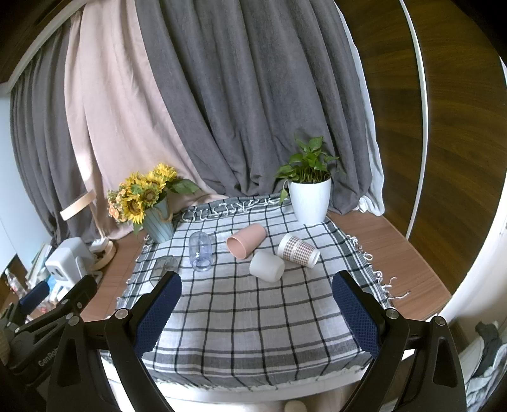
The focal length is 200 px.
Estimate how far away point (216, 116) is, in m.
0.576
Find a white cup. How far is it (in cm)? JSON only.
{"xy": [267, 266], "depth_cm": 43.1}
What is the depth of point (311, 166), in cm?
51.7
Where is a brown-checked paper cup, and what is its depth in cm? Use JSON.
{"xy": [297, 250], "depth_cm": 45.9}
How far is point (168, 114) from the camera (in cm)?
61.9
